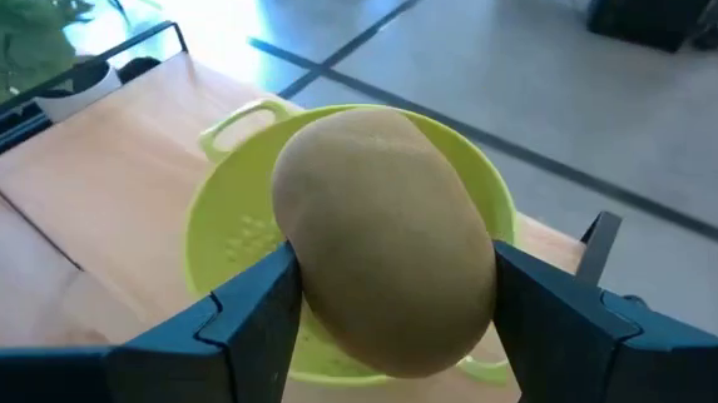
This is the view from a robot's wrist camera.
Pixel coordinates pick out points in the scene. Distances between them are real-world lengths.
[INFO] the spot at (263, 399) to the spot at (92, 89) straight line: 0.53 meters.
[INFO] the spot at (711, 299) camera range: 1.27 meters.
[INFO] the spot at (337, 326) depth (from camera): 0.09 meters.
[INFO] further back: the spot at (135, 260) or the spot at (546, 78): The spot at (546, 78).
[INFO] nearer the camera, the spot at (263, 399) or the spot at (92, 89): The spot at (263, 399).
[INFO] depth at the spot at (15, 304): 0.40 meters.
